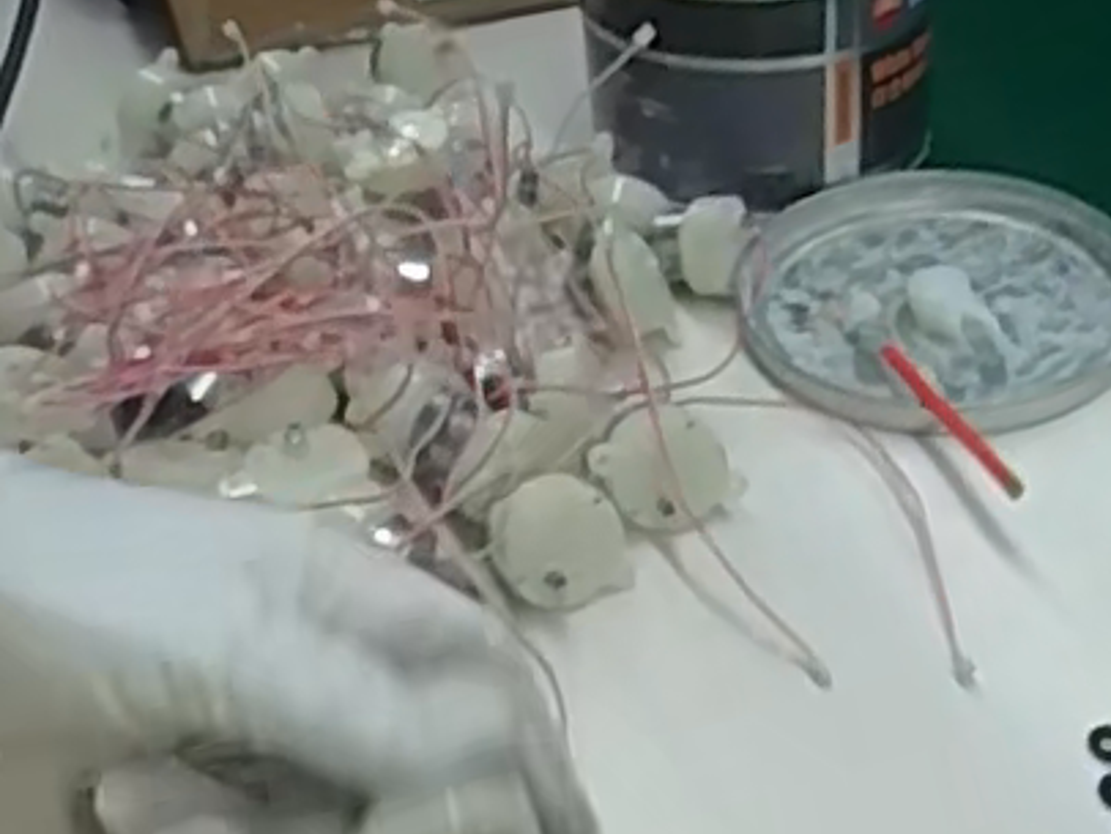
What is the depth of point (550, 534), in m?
0.39
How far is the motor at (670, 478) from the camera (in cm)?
41.7
